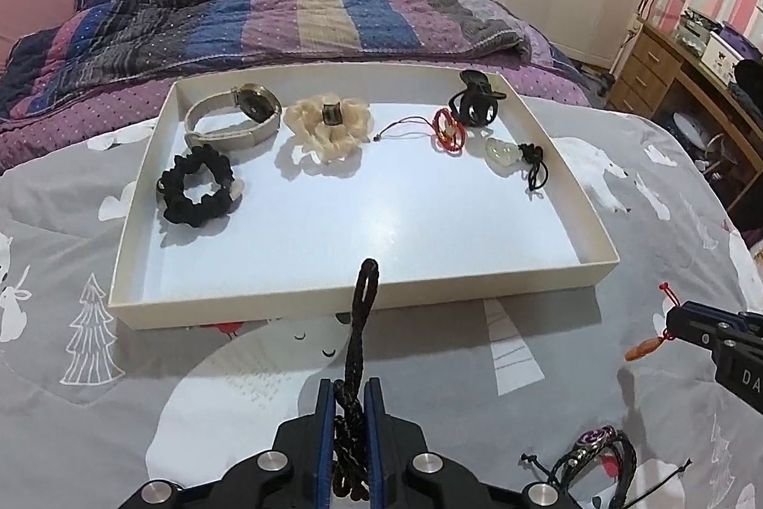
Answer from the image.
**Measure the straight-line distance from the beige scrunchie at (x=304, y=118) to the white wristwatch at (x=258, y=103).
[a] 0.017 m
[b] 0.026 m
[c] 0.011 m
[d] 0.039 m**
[d] 0.039 m

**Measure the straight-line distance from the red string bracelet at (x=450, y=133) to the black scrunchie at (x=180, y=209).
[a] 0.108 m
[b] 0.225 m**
[b] 0.225 m

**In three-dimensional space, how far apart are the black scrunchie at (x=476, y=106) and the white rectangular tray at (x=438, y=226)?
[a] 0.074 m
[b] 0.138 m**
[b] 0.138 m

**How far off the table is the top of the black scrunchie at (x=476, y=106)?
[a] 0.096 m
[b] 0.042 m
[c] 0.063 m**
[b] 0.042 m

